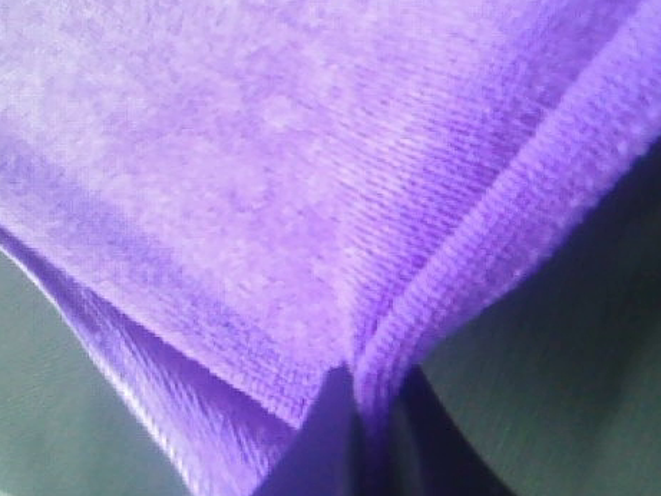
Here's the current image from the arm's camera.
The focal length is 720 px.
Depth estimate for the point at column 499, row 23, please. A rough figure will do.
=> 0.13 m
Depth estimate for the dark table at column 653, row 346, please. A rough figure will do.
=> 0.14 m
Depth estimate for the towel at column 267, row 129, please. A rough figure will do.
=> 0.16 m
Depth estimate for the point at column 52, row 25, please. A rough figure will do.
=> 0.20 m
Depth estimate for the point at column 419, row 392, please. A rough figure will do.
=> 0.10 m
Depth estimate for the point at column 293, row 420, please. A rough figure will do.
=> 0.16 m
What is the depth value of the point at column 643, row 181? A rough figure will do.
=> 0.13 m
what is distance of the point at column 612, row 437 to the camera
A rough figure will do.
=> 0.15 m
